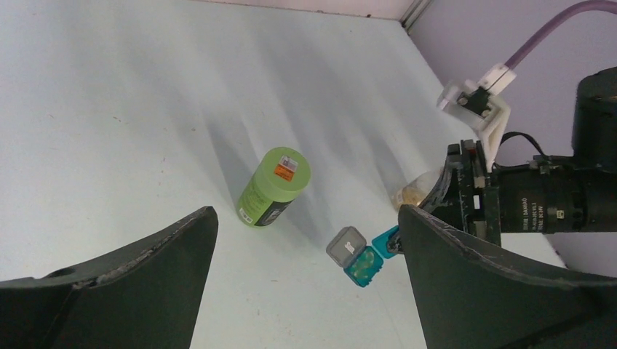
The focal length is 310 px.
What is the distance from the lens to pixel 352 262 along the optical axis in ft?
1.07

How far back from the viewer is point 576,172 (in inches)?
9.27

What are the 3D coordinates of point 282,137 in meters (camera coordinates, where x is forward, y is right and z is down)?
(0.453, -0.041, -0.054)

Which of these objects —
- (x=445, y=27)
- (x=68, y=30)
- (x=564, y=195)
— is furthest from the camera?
(x=445, y=27)

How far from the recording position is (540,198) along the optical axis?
0.785ft

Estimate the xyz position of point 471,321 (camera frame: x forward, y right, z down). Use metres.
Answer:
(0.083, 0.043, 0.039)

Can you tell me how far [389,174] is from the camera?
51.1 cm

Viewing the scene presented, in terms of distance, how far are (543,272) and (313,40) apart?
0.60m

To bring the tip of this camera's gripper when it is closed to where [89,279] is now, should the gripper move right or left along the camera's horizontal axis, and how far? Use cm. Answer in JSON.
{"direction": "left", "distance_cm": 4.7}

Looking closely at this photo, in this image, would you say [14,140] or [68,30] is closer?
[14,140]

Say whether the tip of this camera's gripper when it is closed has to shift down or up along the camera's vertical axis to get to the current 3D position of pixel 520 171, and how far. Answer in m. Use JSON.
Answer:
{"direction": "up", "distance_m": 0.021}

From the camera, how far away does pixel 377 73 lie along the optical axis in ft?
2.08

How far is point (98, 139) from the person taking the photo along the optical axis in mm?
342

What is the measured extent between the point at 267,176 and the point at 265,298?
143 millimetres

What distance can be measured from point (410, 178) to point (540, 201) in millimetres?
289

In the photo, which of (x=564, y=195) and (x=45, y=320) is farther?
(x=564, y=195)

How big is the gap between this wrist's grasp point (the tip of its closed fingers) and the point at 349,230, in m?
0.19

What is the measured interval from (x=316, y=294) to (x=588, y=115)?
0.30 m

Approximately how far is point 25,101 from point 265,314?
340mm

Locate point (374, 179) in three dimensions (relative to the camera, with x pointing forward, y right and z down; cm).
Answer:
(49.1, 10.0, 0.7)

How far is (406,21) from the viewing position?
83.1 centimetres

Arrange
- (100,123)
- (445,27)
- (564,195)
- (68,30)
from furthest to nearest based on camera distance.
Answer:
(445,27)
(68,30)
(100,123)
(564,195)

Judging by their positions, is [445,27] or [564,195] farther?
[445,27]

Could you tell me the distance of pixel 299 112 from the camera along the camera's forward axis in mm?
491

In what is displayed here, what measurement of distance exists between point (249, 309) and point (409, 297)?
0.22 metres

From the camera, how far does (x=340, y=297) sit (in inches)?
14.76

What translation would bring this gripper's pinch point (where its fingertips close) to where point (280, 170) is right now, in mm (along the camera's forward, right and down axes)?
(145, -27, -23)
